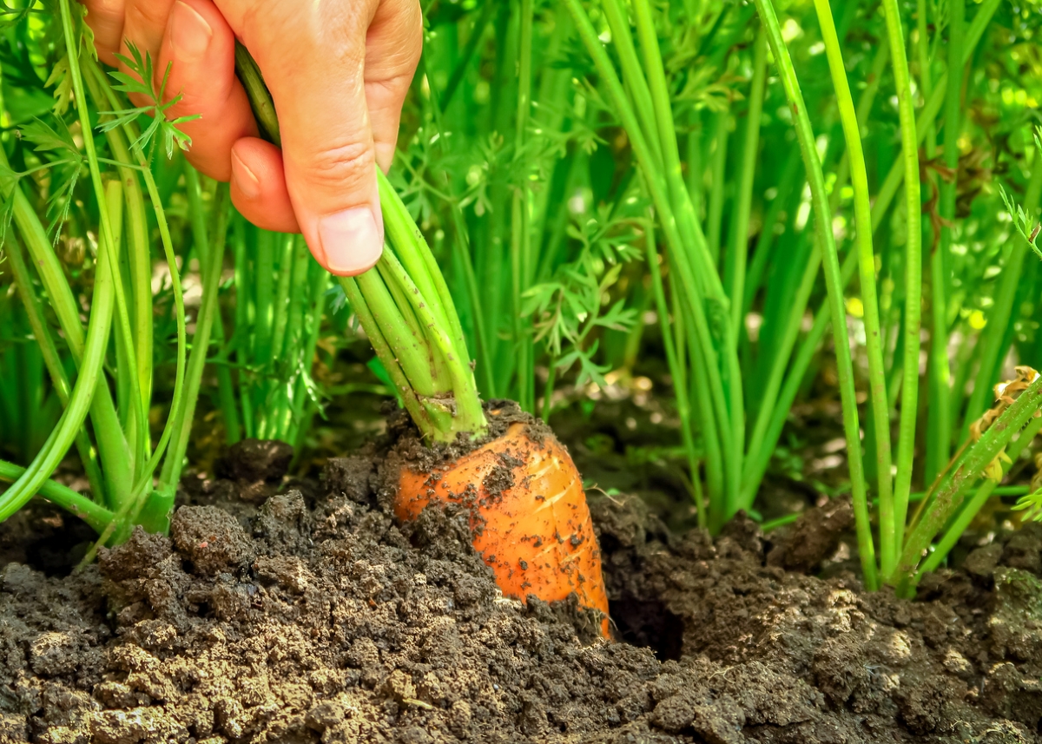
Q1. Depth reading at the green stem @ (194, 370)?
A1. 356 mm

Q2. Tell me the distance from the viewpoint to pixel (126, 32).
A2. 337 mm

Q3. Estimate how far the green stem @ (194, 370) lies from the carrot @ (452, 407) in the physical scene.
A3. 64 mm

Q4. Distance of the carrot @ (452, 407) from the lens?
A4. 358 mm

